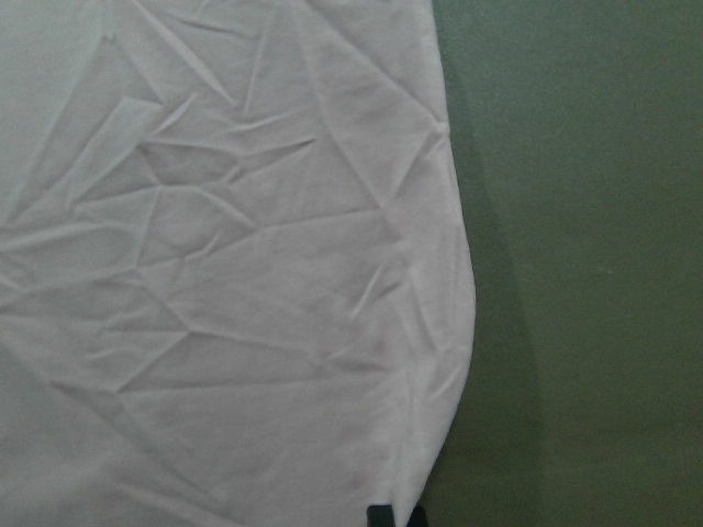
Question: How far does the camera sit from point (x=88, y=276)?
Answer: From where the picture was taken, point (x=88, y=276) is about 16.9 centimetres away.

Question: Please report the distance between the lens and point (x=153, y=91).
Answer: The range from the camera to point (x=153, y=91) is 17.4 centimetres.

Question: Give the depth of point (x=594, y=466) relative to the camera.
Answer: In this image, the depth of point (x=594, y=466) is roughly 15.8 centimetres.

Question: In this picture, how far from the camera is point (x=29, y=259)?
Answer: In this image, the depth of point (x=29, y=259) is roughly 17.1 centimetres.

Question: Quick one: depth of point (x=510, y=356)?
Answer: Point (x=510, y=356) lies at roughly 16.2 centimetres from the camera.

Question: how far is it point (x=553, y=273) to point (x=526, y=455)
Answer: Going straight from point (x=553, y=273) to point (x=526, y=455) covers 5.8 centimetres.

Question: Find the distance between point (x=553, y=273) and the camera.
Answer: The distance from the camera to point (x=553, y=273) is 16.4 centimetres.

